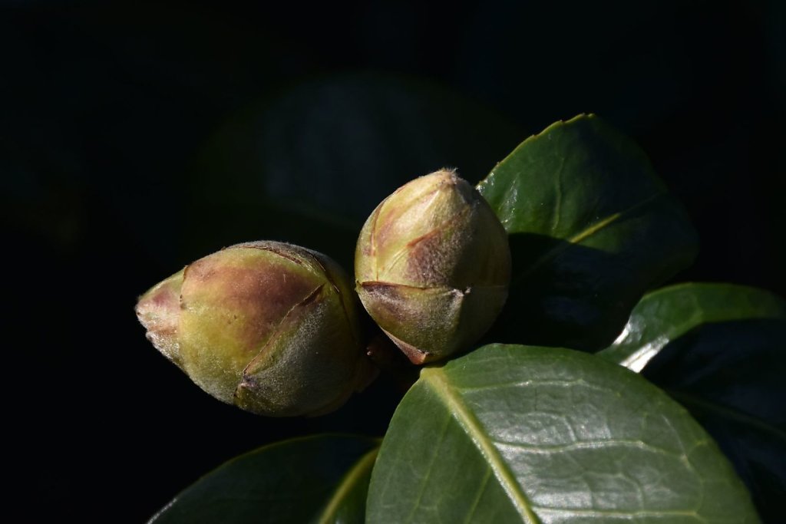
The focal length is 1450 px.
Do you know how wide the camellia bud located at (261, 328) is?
around 0.7 inches
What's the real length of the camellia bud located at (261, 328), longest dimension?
around 1.0 inches
